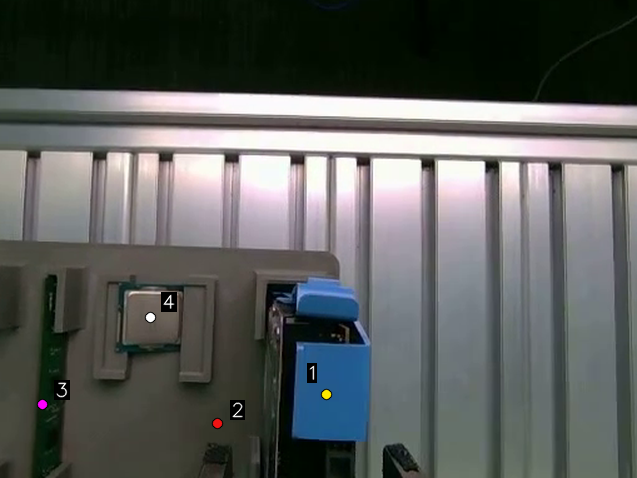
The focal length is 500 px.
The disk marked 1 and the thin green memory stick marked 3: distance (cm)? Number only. 18.9
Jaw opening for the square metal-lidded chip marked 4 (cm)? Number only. 3.1
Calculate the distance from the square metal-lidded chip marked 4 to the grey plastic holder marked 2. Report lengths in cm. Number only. 7.1
